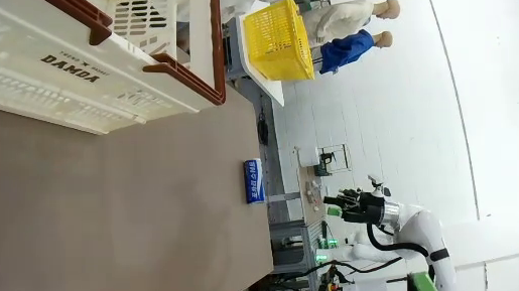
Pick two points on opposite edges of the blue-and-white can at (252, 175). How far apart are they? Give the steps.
Physical span ≈ 13.5 cm
Endpoints: (251, 159), (256, 203)
Apparent span = sqrt((256 - 251)^2 + (203 - 159)^2) = 44 px
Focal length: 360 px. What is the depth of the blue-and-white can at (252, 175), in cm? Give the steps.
Distance from the camera = focal length * physical span / apparent span = 360 * 13.5 / 44 = 110.5 cm
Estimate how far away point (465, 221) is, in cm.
432.3
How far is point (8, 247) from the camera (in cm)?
30.1
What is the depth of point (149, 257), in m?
0.568
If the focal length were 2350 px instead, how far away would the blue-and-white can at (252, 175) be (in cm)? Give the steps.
Distance from the camera = focal length * physical span / apparent span = 2350 * 13.5 / 44 = 721.0 cm
